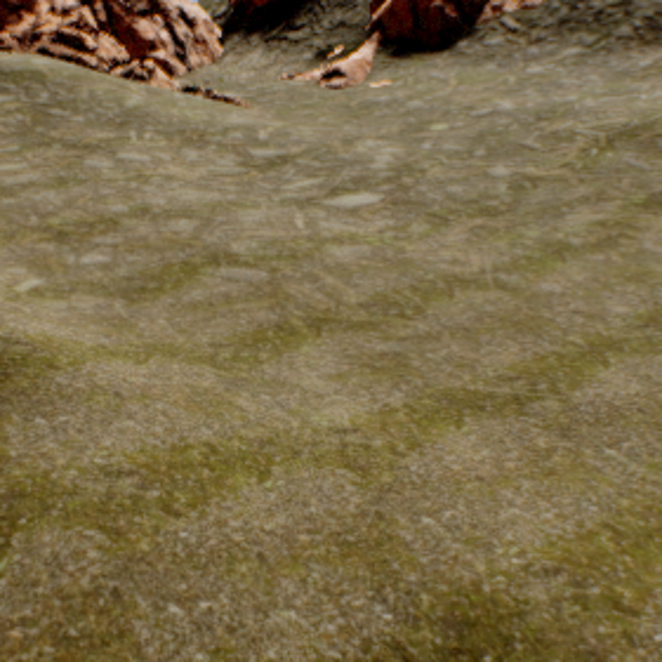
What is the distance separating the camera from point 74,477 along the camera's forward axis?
8065 mm

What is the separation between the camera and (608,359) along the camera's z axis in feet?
40.5

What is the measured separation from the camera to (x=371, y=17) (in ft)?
125

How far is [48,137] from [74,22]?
1275 centimetres

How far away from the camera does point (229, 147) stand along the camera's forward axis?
2368 centimetres

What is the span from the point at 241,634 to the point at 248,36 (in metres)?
41.6

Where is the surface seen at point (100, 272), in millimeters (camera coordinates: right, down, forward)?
(-4583, -1138, 14555)

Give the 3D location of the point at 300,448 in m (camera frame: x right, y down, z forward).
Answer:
(-0.42, 1.50, 9.41)

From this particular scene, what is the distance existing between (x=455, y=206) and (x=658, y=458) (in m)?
10.3

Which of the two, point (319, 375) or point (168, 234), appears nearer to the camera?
point (319, 375)

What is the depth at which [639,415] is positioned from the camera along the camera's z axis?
10.8 m

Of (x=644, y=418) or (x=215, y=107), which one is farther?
(x=215, y=107)

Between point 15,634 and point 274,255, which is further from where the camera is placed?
point 274,255

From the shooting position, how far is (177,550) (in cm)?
740

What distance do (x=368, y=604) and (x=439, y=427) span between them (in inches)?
137

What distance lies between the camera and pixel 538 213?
18.4 metres

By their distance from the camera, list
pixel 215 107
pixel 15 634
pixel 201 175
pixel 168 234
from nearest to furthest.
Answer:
pixel 15 634 → pixel 168 234 → pixel 201 175 → pixel 215 107

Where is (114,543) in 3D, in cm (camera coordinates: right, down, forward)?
(-220, 215, 727)

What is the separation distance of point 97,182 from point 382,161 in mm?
8187

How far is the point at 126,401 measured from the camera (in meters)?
9.59

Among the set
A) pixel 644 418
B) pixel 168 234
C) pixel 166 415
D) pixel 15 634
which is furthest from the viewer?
pixel 168 234

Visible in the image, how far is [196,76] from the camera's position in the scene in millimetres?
38398

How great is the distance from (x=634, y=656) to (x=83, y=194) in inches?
625
